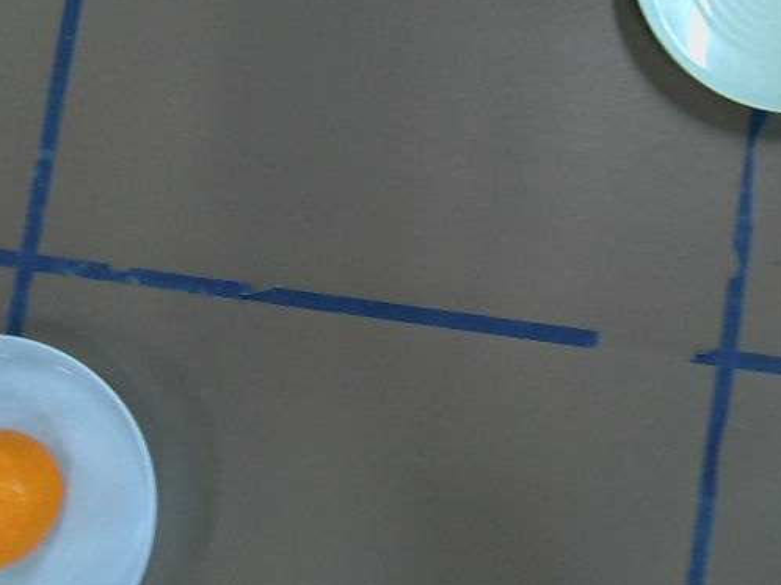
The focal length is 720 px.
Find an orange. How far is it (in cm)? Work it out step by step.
Pixel: (11, 501)
Endpoints: (25, 435), (25, 557)
Apparent span = 557 - 435 = 122 px
Real span ≈ 6.3 cm
Depth = focal length * real span / apparent span = 720 * 6.3 / 122 = 37.2 cm
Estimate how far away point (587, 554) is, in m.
0.40
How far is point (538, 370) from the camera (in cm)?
40.6
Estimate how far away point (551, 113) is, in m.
0.41
